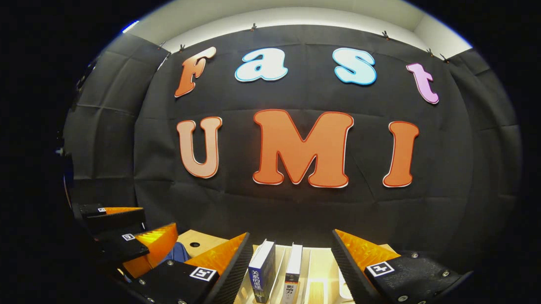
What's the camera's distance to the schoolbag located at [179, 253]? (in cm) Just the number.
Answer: 37.4
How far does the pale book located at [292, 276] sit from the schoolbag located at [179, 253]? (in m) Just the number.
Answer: 0.413
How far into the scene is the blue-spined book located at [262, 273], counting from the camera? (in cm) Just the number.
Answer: 25.8
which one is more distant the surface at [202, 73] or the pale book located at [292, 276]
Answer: surface at [202, 73]
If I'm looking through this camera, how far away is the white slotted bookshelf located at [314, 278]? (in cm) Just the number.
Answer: 34.8
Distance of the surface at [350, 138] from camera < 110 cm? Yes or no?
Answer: Yes.
